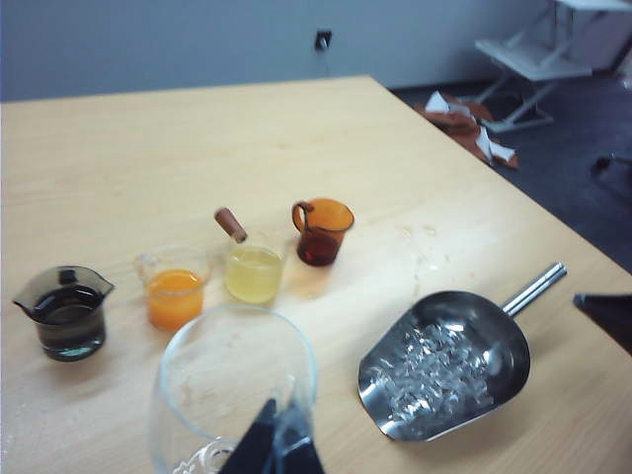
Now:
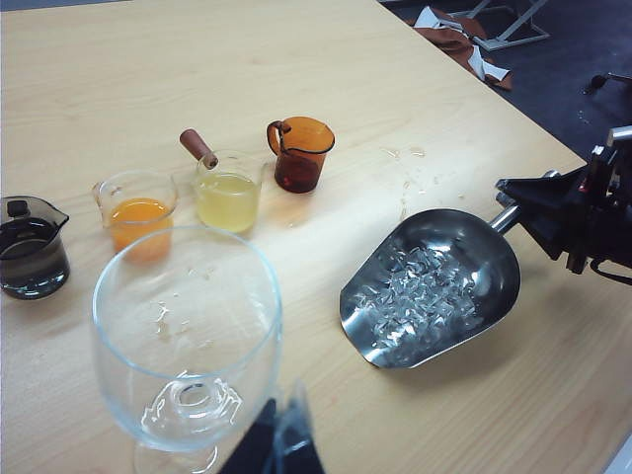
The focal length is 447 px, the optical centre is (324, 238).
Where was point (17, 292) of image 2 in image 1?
[58, 354]
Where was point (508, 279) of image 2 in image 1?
[518, 361]
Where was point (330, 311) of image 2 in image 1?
[347, 382]
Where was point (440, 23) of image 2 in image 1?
[449, 106]
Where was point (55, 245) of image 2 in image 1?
[98, 312]
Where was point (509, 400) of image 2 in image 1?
out of view
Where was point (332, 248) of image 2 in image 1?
[349, 320]
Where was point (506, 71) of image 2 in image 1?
[512, 151]
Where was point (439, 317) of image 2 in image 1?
[453, 394]
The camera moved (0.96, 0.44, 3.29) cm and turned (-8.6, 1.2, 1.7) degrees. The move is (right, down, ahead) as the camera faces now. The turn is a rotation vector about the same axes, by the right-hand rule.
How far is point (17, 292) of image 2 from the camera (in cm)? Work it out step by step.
In image 1: (58, 354)
Lens distortion: small
Corrected for the turn = (58, 354) rotated by (8.6, -1.2, -1.7) degrees = (55, 293)
Parallax in x = 55 - 17 = 38 px
Pixels from centre = 55 - 324 = -269 px
Depth = (focal length · move right - pixels from centre · move ahead) / parallax = (447 · 0.96 - (-269) · 3.29) / 38 = (429.12 - (-885.01)) / 38 = 1314.13 / 38 = 34.6 cm
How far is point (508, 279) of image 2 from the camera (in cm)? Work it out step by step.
In image 1: (518, 361)
Lens distortion: small
Corrected for the turn = (518, 361) rotated by (8.6, -1.2, -1.7) degrees = (504, 285)
Parallax in y = 285 - 279 = 6 px, too small to triangulate
Estimated depth ≈ 39.9 cm
